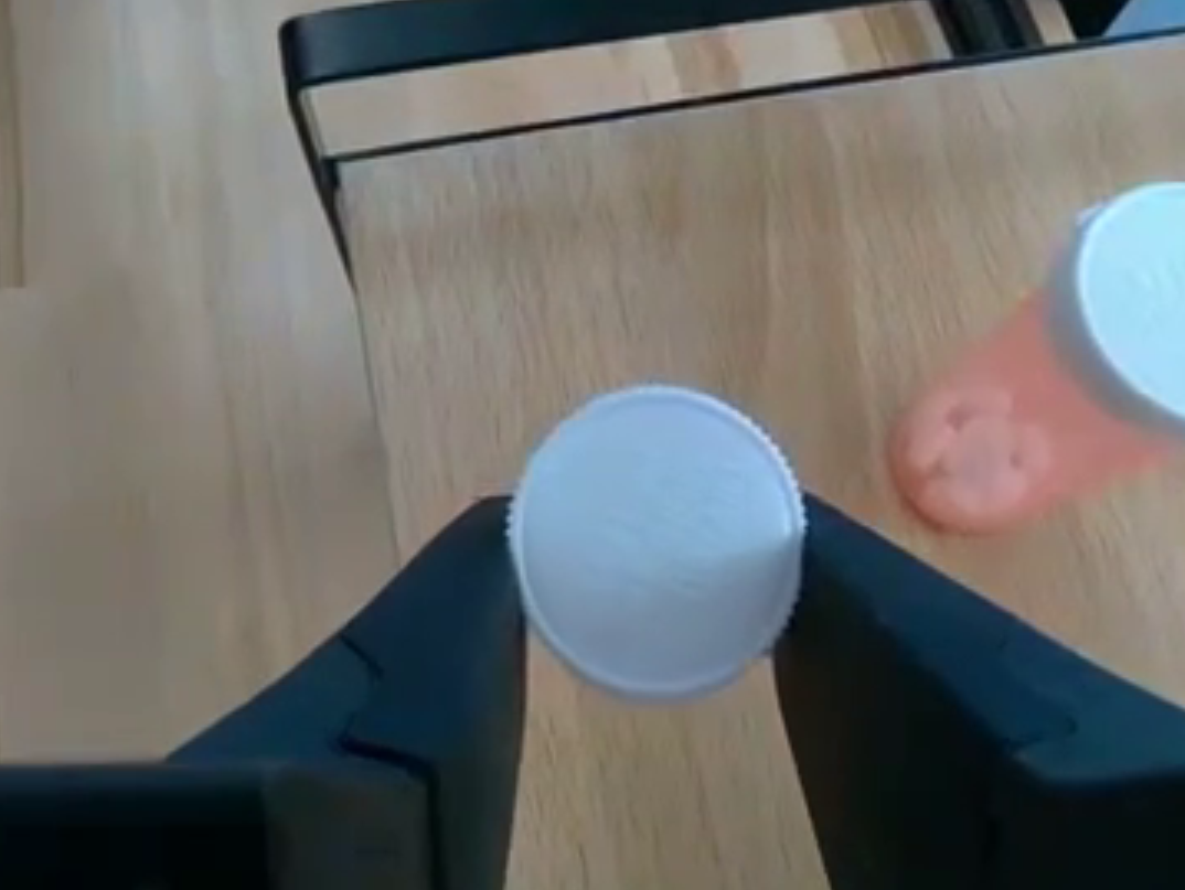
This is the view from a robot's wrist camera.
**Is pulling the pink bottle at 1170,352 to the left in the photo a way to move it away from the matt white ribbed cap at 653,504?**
no

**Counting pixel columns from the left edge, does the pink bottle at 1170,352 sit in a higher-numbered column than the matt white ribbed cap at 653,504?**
yes

